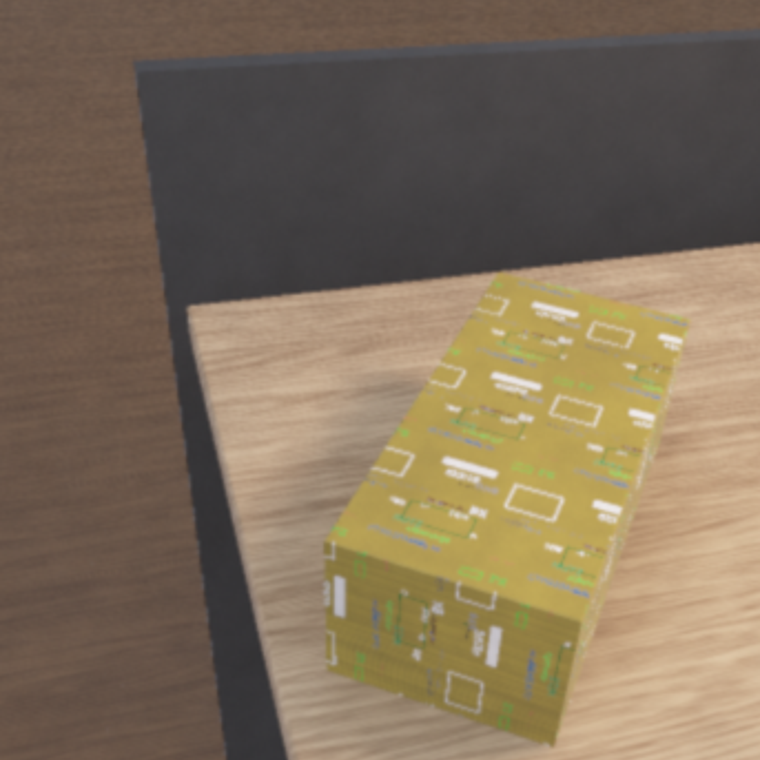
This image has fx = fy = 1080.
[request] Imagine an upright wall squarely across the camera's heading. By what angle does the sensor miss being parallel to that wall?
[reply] ~37 degrees
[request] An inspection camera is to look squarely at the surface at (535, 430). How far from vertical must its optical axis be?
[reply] ~0 degrees
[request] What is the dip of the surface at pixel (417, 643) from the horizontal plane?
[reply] ~90 degrees
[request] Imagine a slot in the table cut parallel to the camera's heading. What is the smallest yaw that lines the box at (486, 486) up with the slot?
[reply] ~22 degrees
